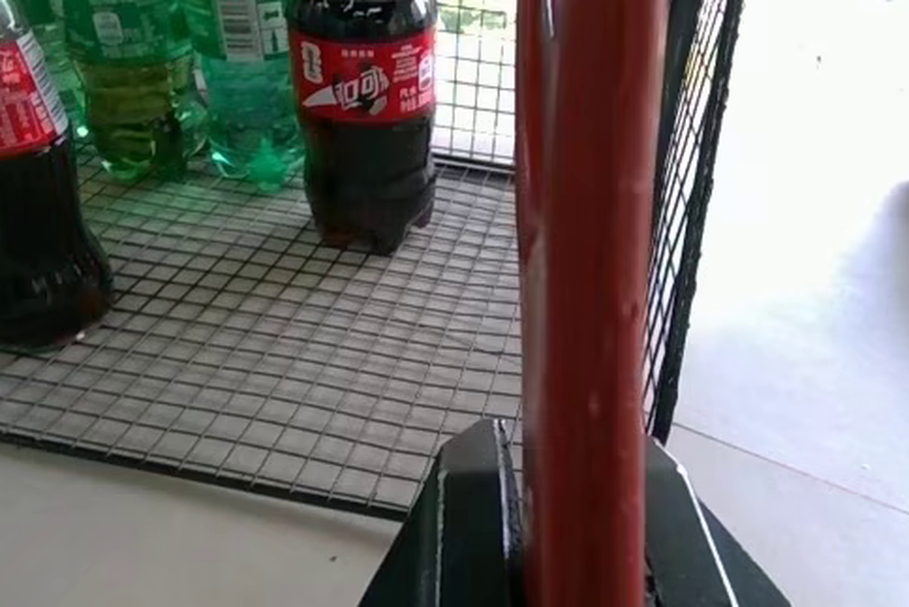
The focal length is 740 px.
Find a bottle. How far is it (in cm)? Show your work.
Position in the image: (361, 2)
Endpoints: (295, 88), (434, 88)
Span in pixels = 434 − 295 = 139 px
Physical span ≈ 5.6 cm
Depth = focal length × physical span / span in pixels = 740 × 5.6 / 139 = 29.8 cm
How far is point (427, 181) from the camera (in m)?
0.328
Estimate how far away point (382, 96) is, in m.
0.288
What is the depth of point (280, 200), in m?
0.374
